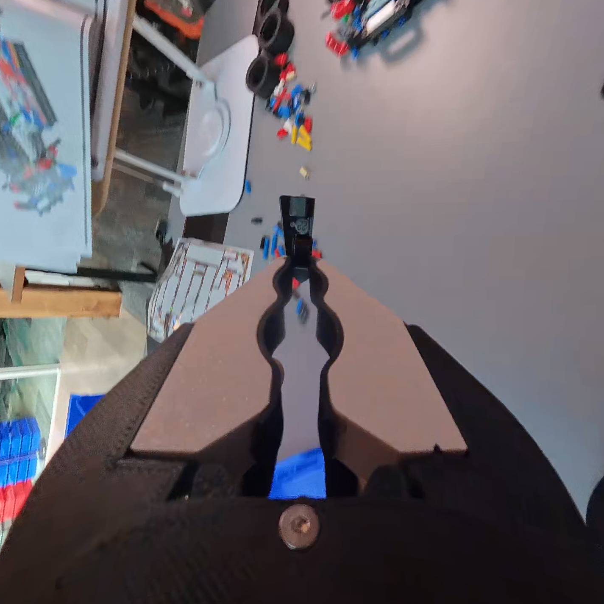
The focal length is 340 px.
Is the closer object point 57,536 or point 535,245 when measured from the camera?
point 57,536

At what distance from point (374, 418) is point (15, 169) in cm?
41.1

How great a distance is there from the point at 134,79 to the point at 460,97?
1806mm

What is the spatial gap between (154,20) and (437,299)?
2532mm

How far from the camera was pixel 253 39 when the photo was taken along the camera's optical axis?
0.433 m

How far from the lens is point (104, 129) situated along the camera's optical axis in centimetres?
34.8

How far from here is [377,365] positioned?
0.084 m

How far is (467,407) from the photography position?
0.073 meters

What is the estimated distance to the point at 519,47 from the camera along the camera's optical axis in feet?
0.762

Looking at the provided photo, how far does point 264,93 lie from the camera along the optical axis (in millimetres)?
401

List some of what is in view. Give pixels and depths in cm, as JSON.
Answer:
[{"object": "monitor stand", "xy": [212, 133], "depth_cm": 47.6}, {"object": "grey table", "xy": [511, 239], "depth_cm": 23.3}]

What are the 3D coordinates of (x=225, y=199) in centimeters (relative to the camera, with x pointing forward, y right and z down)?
(46.3, -10.3, -14.1)

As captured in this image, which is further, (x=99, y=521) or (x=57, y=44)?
(x=57, y=44)

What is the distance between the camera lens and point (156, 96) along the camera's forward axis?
1.825 m

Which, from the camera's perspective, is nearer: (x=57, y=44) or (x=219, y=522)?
(x=219, y=522)

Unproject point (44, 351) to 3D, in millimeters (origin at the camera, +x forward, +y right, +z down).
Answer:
(4135, -3083, 575)

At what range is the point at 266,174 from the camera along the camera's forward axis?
0.412 meters

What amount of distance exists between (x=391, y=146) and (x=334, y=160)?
63mm
